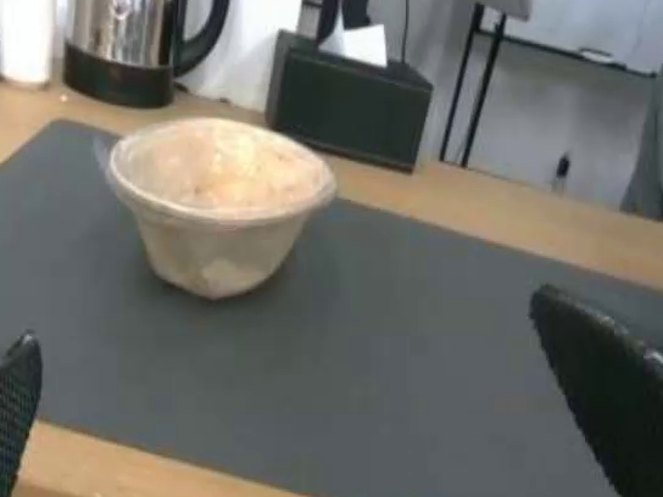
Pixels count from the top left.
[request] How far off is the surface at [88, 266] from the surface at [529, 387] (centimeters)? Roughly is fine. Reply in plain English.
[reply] 32 centimeters or so.
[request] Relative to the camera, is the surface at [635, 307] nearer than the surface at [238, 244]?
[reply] No
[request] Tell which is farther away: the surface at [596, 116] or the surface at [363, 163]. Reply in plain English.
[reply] Looks like the surface at [596, 116].
